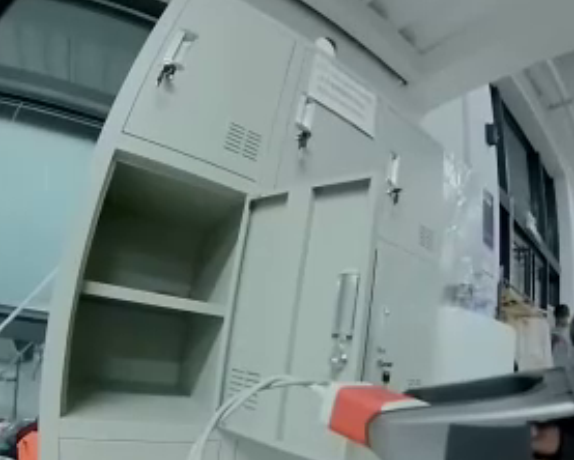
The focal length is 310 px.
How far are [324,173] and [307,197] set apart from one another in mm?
226

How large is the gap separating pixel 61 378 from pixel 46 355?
0.127 ft

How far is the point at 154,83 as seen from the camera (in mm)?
569

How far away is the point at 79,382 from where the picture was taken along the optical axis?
2.042ft

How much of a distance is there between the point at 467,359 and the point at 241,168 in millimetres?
870

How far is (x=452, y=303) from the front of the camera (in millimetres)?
1002

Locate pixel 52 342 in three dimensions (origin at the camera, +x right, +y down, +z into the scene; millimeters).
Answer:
(-342, 139, 385)

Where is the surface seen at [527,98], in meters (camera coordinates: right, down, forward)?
(3.274, -2.104, 3.786)

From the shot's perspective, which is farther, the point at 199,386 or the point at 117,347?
the point at 117,347

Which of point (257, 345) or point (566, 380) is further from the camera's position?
point (257, 345)

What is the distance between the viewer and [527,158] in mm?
4472

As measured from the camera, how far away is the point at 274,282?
0.499 meters

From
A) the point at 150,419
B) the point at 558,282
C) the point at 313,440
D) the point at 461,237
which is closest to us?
the point at 313,440

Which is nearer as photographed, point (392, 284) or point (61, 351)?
point (61, 351)

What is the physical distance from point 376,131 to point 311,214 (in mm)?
477

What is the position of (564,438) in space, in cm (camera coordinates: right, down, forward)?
(11.3, 7.8, 7.8)

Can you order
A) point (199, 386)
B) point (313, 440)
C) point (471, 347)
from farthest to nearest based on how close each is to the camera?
point (471, 347) → point (199, 386) → point (313, 440)

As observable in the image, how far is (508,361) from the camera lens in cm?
95.7

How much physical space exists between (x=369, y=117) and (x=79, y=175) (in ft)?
3.449

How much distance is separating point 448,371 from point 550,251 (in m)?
4.924

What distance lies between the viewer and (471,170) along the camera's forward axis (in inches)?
49.61

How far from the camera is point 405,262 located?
2.664ft

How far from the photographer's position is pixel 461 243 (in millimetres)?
1118
